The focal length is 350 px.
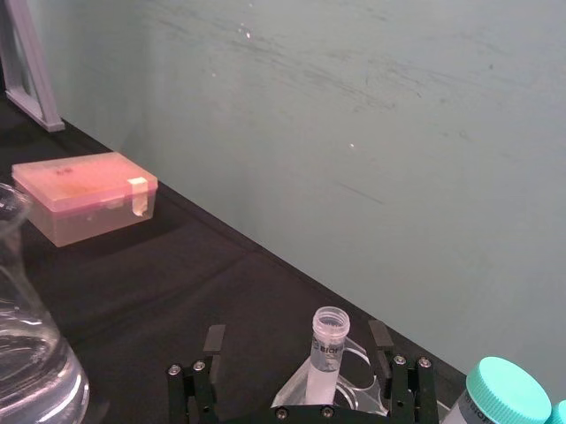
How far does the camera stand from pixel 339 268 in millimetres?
799

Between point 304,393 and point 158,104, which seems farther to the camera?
point 158,104

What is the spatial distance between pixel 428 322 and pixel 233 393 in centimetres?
57.7

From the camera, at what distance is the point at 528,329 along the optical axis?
617mm

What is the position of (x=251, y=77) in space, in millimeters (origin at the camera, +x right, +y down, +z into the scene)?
(-66, -299, 765)

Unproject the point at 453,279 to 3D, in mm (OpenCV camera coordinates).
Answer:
(329, 129, 664)

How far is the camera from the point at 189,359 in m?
0.282

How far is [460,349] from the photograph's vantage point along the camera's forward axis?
70.4 centimetres

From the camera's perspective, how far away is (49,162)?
0.365 metres

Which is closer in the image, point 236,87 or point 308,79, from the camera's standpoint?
point 308,79

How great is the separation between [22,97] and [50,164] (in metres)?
0.336

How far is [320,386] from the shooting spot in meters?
0.181

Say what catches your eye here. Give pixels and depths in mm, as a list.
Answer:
- test tube (327, 349): 170 mm

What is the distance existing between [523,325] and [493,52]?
1.547 feet

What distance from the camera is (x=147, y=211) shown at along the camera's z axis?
0.407m

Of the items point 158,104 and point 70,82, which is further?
point 70,82

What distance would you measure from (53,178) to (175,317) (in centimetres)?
18.7

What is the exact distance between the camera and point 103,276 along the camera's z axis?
32.7 cm
